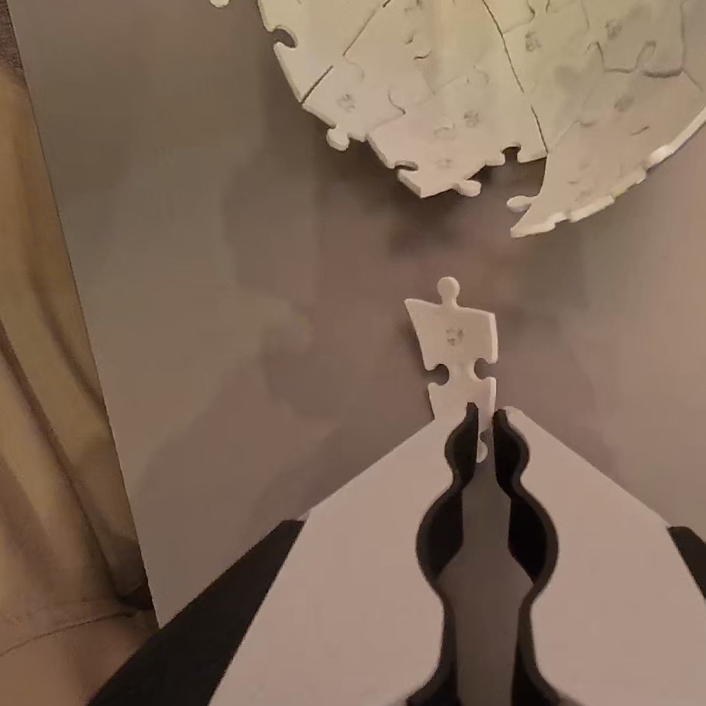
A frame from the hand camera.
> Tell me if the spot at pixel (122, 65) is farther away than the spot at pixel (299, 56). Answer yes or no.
yes
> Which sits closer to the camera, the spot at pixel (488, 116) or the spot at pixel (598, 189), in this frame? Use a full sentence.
Weighing the spot at pixel (488, 116) against the spot at pixel (598, 189) for camera distance, the nearer is the spot at pixel (598, 189).
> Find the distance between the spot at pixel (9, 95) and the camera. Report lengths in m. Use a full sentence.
The distance from the camera to the spot at pixel (9, 95) is 0.258 meters.
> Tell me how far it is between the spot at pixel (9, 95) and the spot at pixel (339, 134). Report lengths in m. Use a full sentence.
The distance of the spot at pixel (9, 95) from the spot at pixel (339, 134) is about 0.145 meters.
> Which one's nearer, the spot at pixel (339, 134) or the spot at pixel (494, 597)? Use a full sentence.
The nearer to the camera, of the spot at pixel (339, 134) and the spot at pixel (494, 597), is the spot at pixel (494, 597).
